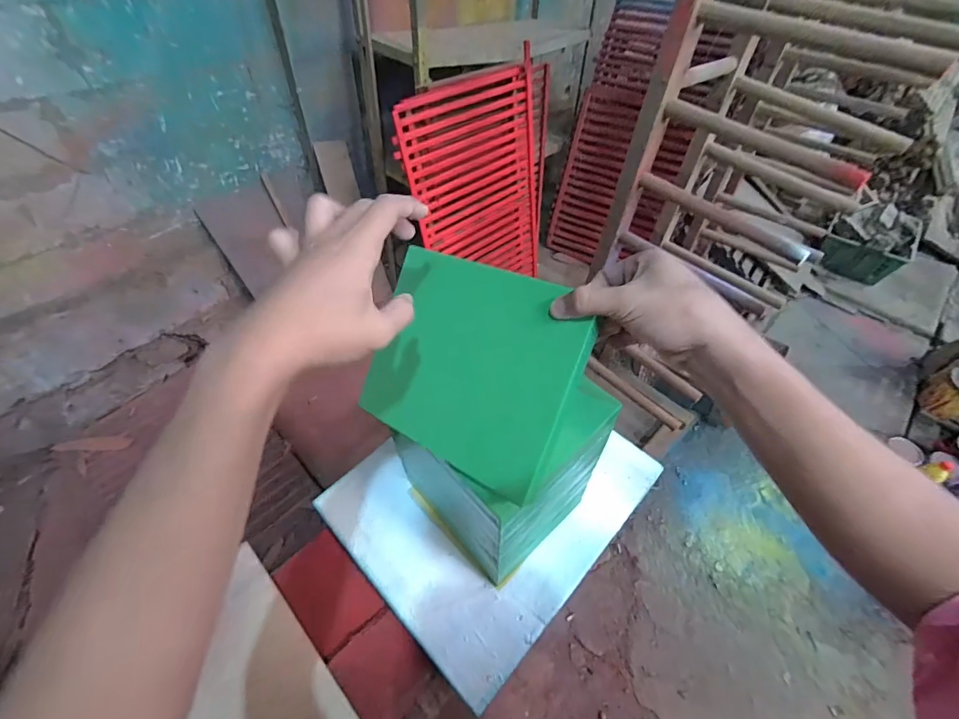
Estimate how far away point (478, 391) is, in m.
0.36
